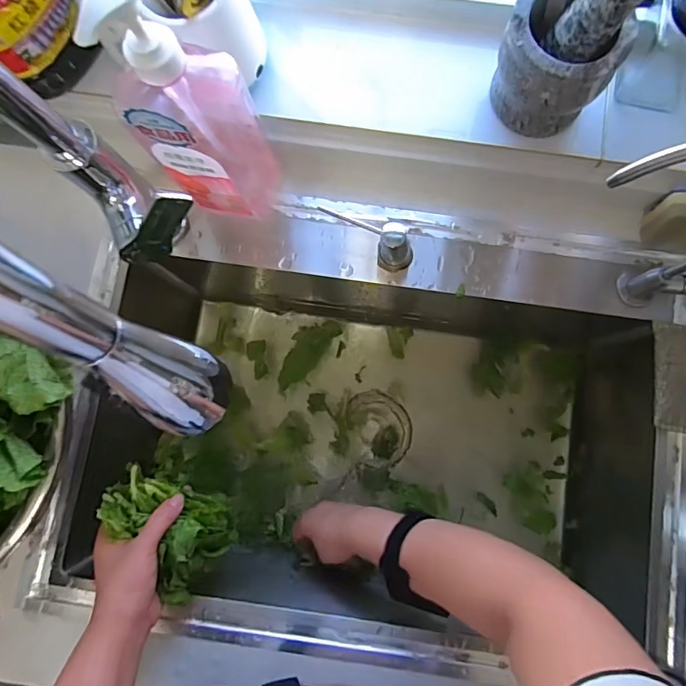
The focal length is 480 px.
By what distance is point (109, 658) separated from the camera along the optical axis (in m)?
0.426

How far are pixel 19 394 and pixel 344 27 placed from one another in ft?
1.706

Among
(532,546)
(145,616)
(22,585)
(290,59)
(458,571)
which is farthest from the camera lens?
(532,546)

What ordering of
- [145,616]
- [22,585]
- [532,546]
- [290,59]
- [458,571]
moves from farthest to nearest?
1. [532,546]
2. [290,59]
3. [22,585]
4. [145,616]
5. [458,571]

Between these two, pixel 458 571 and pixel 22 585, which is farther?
pixel 22 585

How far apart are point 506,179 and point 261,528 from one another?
0.546 metres

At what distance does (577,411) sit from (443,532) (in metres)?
0.369

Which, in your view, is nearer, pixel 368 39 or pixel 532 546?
pixel 368 39

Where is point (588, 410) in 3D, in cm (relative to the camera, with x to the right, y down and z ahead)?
(35.9, 9.7, 68.4)

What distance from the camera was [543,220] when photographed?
0.553 metres

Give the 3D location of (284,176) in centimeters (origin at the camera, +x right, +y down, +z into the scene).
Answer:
(-6.5, -18.9, 54.7)

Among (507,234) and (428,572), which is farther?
(507,234)

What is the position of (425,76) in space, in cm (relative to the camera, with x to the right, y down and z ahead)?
(10.9, -34.7, 61.0)

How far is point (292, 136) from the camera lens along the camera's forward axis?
1.738 feet

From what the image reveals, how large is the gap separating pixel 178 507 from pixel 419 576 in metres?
0.248

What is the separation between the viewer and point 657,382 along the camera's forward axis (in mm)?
502

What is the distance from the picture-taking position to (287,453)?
688 mm

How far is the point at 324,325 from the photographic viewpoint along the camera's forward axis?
0.714 meters

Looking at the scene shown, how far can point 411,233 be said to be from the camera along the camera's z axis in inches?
21.77

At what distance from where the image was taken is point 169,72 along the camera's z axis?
343mm

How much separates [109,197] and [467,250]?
36.3cm

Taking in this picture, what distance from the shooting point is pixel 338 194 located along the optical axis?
0.556m

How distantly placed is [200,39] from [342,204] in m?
0.213
